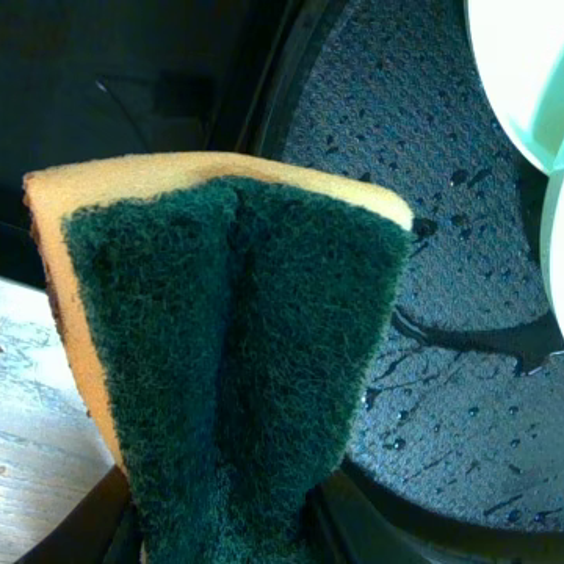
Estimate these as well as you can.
To drag the sponge at (152, 216) toward the centre of the photo, which way should it be pulled, left or right?
right
To spot the sponge at (152, 216) near the beginning of an edge-to-edge sweep of the photo, should the sweep begin at the left or right edge?
left
